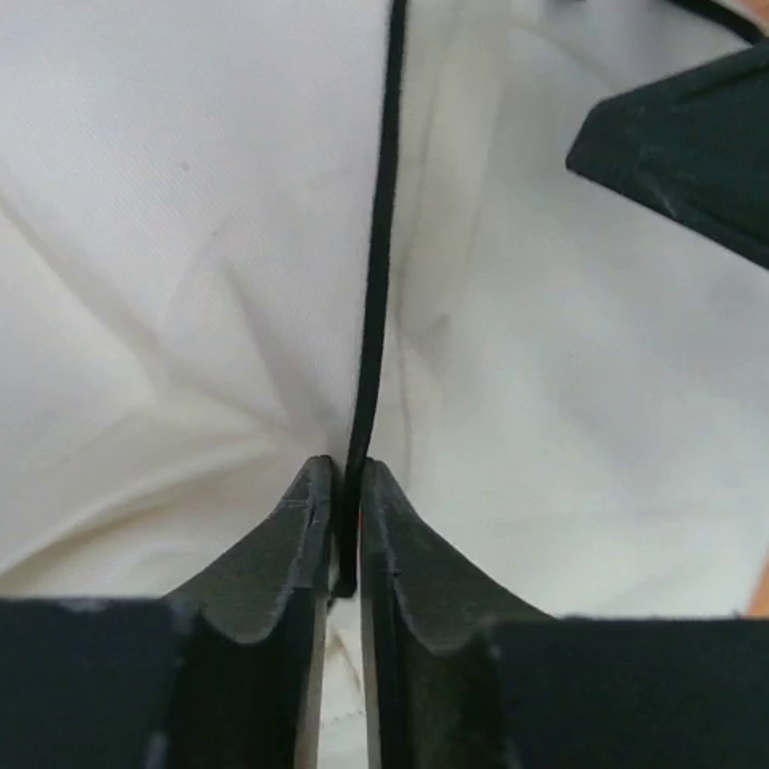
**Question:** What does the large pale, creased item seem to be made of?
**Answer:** Woven fabric

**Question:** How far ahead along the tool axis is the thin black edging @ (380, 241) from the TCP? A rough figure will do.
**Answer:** 93 mm

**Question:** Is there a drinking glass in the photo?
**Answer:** No

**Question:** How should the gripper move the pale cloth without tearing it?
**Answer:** Hold it firmly and lift slowly

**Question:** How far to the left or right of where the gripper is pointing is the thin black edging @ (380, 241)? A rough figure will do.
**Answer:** 10 mm right

